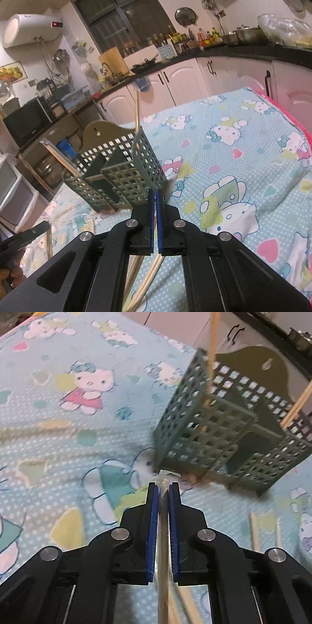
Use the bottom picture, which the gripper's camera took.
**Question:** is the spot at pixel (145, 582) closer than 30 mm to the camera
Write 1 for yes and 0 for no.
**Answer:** 0

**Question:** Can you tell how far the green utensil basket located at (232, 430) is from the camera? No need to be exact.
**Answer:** About 210 mm

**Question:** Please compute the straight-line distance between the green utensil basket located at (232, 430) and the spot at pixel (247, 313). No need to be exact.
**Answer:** About 1200 mm

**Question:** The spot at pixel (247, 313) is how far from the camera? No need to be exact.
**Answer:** About 978 mm

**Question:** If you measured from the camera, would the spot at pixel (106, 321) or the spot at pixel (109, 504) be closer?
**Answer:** The spot at pixel (109, 504)

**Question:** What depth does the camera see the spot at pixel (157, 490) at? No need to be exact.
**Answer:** About 118 mm

